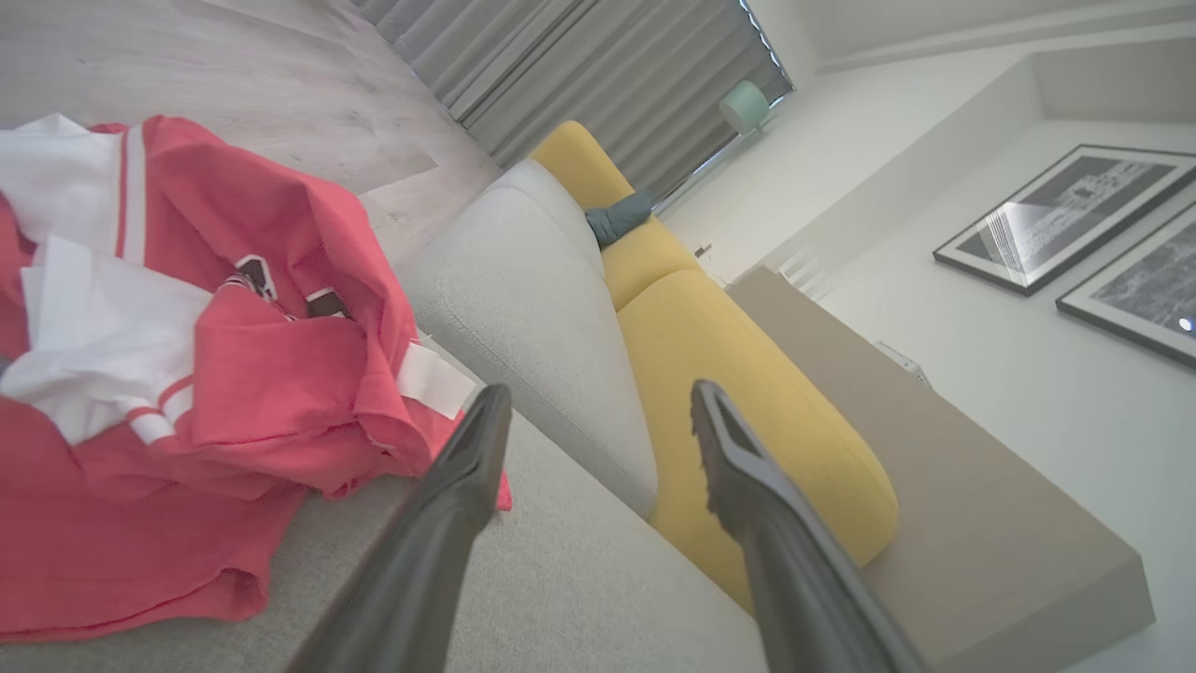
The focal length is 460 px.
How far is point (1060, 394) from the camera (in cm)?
107.9
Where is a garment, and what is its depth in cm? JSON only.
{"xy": [234, 373], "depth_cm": 15.8}
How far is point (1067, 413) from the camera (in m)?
1.04
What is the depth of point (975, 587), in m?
0.73
